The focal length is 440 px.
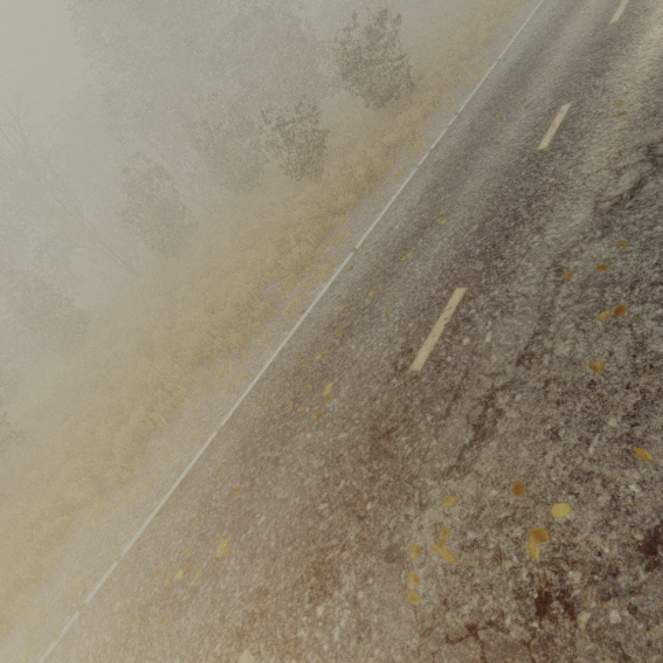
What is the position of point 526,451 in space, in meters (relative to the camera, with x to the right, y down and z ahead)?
(1.75, 1.08, 3.95)

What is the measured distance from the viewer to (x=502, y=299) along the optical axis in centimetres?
558

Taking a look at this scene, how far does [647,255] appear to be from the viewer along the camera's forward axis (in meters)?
4.78

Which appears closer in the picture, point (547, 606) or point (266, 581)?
point (547, 606)

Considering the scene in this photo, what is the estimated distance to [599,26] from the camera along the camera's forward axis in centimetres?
1034

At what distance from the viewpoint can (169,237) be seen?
78.6ft

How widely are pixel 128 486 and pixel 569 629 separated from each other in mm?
8031

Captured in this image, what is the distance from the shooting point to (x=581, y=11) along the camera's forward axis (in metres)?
11.9

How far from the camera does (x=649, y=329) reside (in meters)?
4.14

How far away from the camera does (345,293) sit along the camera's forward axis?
8419 millimetres

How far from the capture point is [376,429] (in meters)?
5.21

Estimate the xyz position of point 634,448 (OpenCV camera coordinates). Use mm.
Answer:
(2376, 925, 3465)

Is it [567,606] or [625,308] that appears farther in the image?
[625,308]

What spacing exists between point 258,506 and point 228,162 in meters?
21.0

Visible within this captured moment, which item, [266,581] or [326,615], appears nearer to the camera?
[326,615]

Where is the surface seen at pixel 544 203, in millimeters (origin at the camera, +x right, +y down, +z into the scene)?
(3114, -1867, 6545)

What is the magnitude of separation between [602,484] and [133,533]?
6946 millimetres

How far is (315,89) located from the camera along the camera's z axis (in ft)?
79.3

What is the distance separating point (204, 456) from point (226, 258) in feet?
32.1

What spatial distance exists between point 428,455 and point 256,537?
7.48ft

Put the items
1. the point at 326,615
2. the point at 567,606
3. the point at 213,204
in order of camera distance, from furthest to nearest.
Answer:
the point at 213,204
the point at 326,615
the point at 567,606

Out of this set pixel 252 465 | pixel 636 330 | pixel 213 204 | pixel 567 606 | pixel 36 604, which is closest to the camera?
pixel 567 606

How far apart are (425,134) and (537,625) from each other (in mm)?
13090
